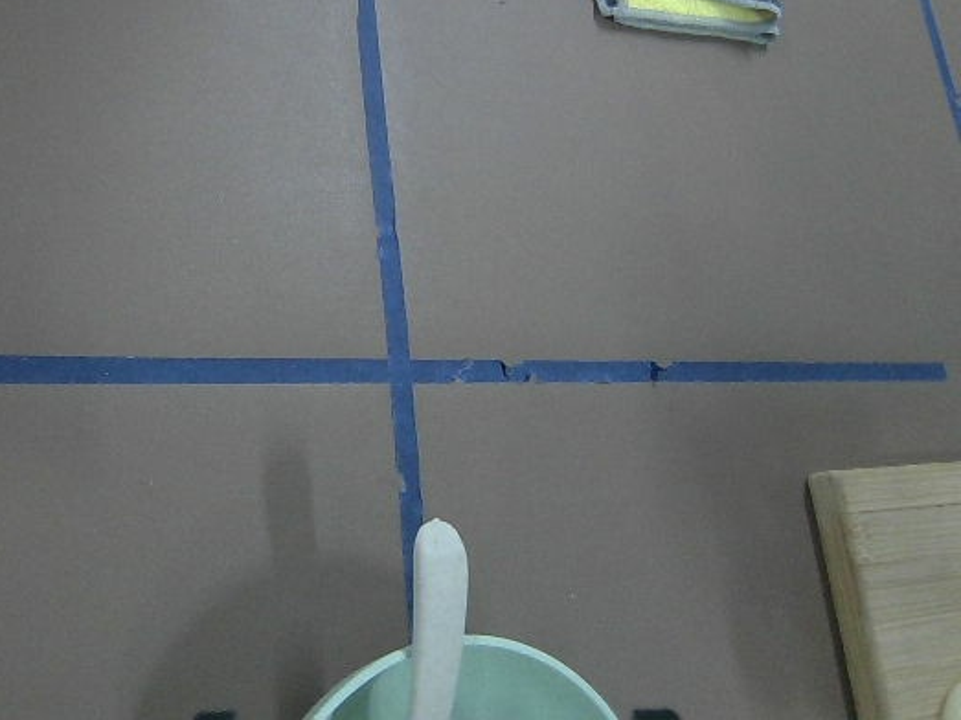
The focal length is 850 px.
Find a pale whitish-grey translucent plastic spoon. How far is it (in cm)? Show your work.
Position in the image: (440, 555)
Edges: (414, 618), (464, 619)
Span in the image = sqrt((464 - 414)**2 + (619 - 618)**2) = 50 px
Physical span ~ 1.5 cm
Distance from the camera = focal length * physical span / span in the image = 850 * 1.5 / 50 = 25.5 cm
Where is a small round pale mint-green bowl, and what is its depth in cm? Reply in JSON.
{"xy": [509, 682], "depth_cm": 28.2}
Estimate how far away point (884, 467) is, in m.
0.407
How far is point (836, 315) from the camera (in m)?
0.442
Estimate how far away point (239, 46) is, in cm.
36.1
